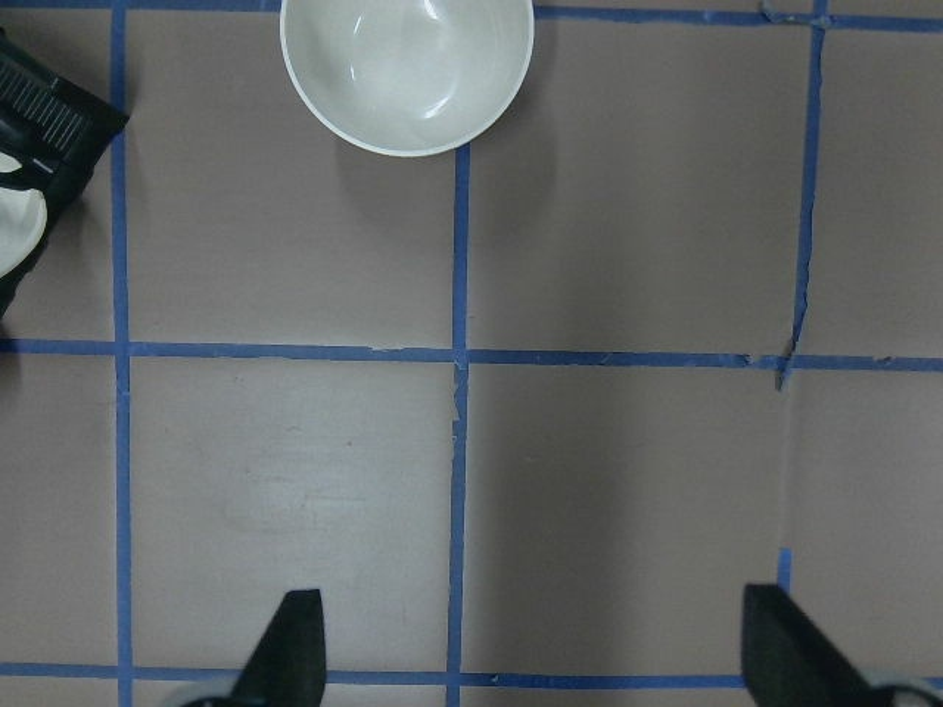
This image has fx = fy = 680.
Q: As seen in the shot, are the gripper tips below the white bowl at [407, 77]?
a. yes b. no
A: a. yes
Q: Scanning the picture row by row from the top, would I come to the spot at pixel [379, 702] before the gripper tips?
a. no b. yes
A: a. no
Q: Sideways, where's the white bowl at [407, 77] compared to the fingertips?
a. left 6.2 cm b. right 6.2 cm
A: a. left 6.2 cm
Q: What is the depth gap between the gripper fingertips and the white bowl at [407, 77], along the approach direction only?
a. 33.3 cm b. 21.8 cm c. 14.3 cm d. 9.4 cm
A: a. 33.3 cm
